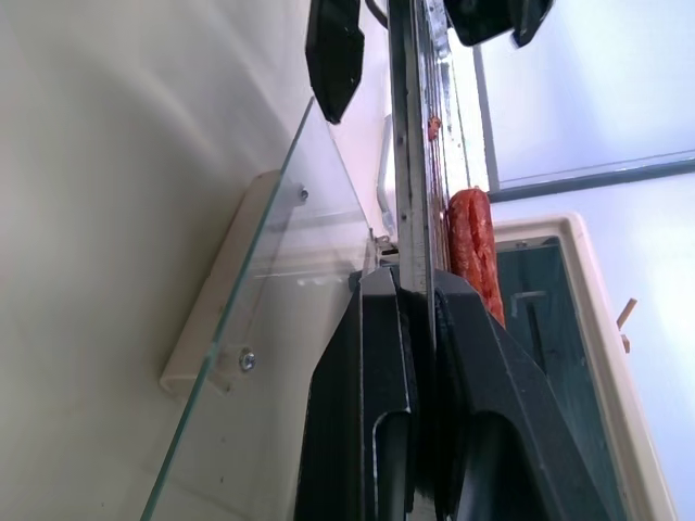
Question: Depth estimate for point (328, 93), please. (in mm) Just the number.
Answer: 173

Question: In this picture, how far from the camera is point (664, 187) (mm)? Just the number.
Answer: 887

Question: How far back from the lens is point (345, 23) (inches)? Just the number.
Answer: 6.9

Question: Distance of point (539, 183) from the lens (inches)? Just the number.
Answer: 38.0

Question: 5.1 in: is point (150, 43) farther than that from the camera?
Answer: Yes

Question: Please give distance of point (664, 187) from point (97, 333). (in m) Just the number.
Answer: 1.073

